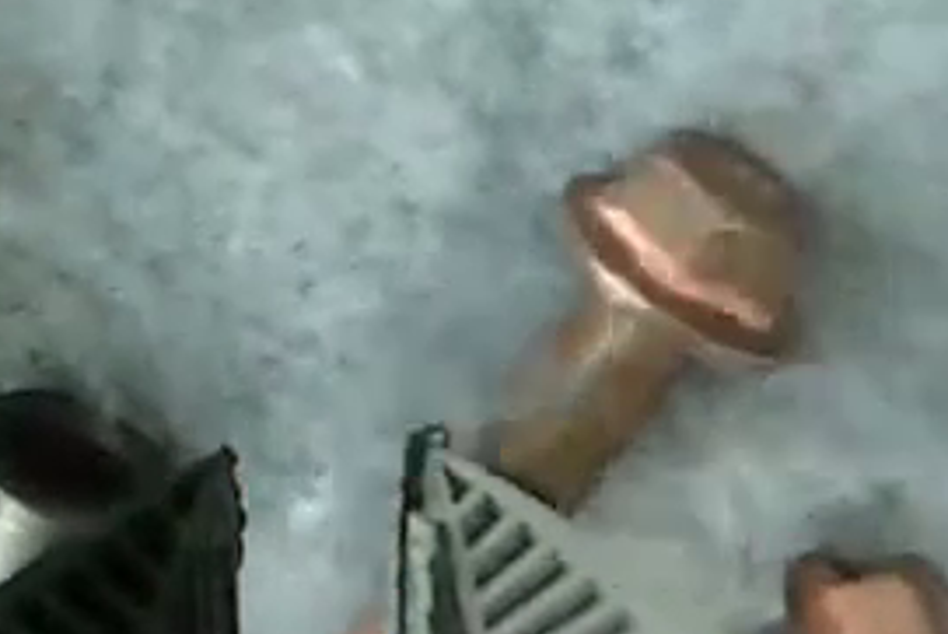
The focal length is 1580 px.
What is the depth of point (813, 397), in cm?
12.3
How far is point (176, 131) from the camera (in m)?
0.119
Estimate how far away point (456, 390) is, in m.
0.125
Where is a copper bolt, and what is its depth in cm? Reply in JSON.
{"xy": [687, 232], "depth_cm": 10.9}
